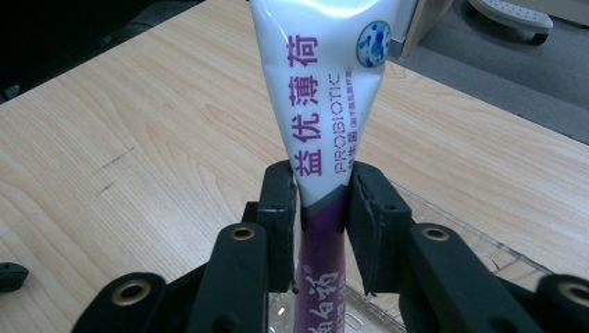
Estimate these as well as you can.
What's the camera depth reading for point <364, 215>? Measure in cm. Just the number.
8.1

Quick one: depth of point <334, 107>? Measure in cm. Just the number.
8.3

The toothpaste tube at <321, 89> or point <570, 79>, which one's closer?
toothpaste tube at <321, 89>

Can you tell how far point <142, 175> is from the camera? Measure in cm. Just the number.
25.4

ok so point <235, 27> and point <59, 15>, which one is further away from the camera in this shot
point <59, 15>

